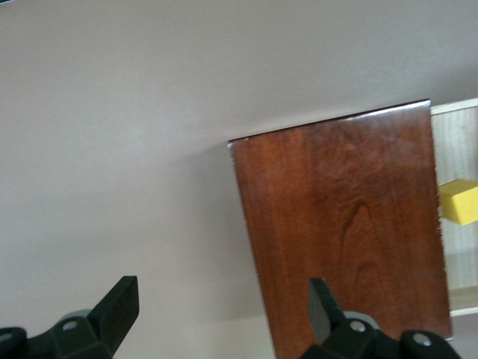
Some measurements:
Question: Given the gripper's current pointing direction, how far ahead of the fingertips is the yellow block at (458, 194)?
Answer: The forward offset of the yellow block at (458, 194) from the gripper's fingertips along the gripper's axis is 0.261 metres.

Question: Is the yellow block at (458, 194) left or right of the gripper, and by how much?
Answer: I need to move sideways to line up with the yellow block at (458, 194), and the move is 0.330 metres to the right.

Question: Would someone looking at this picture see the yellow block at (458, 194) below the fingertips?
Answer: No.

